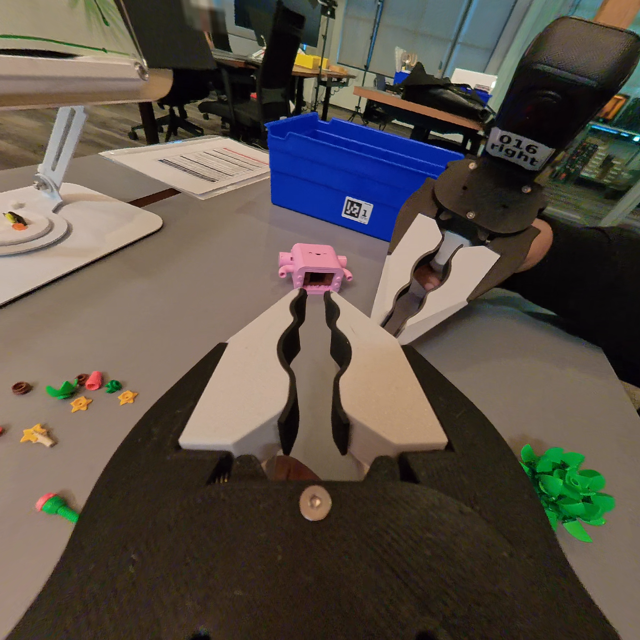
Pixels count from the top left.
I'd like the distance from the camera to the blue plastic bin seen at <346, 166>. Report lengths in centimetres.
34.6 cm

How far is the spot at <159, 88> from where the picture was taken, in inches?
10.2 in

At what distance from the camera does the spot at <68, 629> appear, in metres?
0.037 m

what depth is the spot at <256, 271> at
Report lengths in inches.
11.6 in

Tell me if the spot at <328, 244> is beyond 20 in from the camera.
no

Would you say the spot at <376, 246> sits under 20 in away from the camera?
yes

